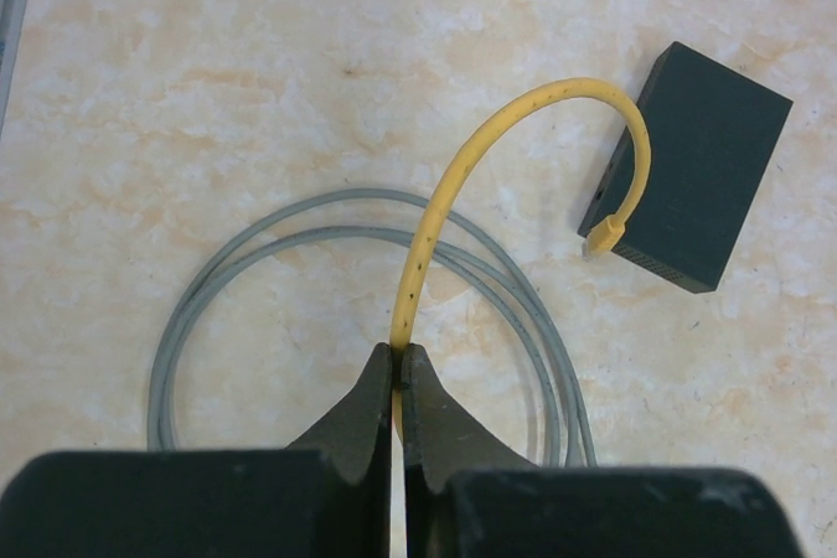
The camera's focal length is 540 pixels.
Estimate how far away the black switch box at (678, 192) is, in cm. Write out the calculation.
Physical size ≈ 16.2 cm
Edge pixels: (647, 268), (729, 68)
Size in the image = sqrt((729 - 647)^2 + (268 - 68)^2) = 216 px
Distance = focal length * physical size / size in the image = 540 * 16.2 / 216 = 40.5 cm
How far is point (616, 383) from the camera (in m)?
0.385
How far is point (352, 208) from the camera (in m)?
0.388
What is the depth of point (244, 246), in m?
0.380
